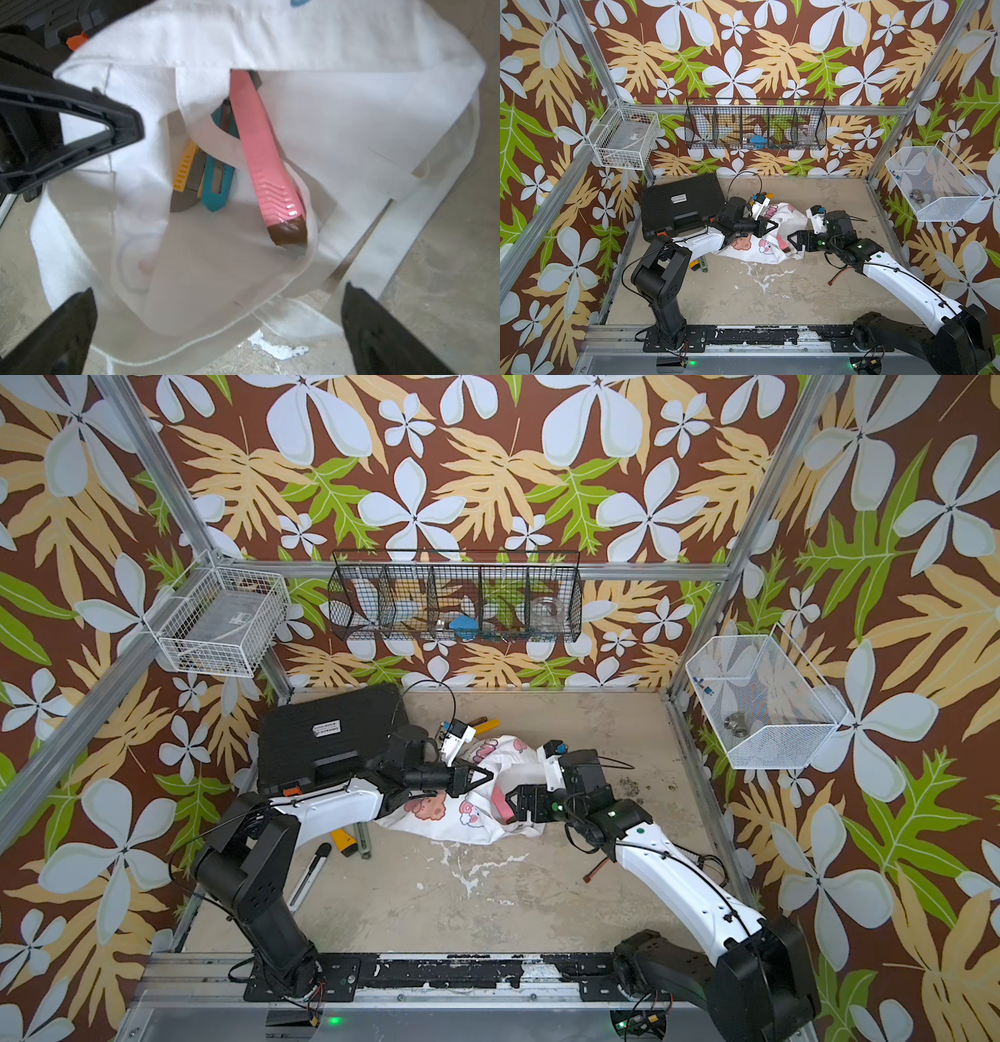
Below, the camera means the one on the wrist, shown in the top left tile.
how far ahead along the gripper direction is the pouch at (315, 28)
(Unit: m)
0.053 metres
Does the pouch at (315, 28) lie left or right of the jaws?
right
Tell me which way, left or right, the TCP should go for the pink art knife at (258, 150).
right
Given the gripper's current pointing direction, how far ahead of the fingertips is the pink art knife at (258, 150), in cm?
15.4 centimetres
